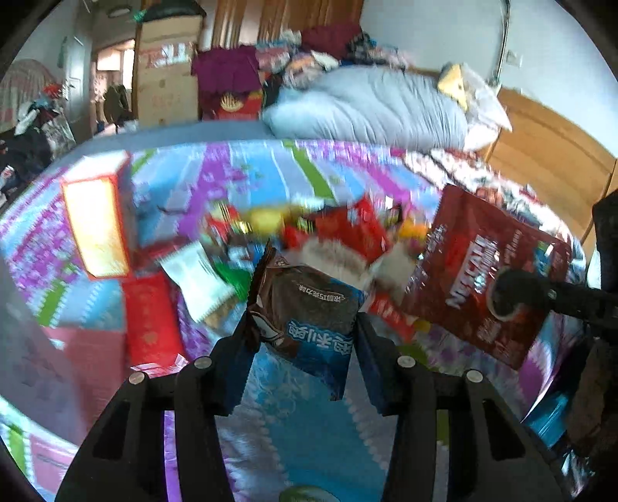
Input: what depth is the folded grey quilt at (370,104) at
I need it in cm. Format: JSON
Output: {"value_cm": 76}
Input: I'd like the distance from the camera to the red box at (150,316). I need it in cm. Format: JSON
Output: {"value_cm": 19}
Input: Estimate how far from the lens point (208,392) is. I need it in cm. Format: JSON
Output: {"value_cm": 6}
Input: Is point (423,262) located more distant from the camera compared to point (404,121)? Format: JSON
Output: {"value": false}
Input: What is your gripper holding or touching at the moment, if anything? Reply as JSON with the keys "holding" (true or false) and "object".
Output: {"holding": true, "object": "small dark brown and blue packet"}
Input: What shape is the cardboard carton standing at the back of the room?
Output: It is a tall, upright rectangular box.
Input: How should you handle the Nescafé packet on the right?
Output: Grip it gently, without crushing or tearing it.
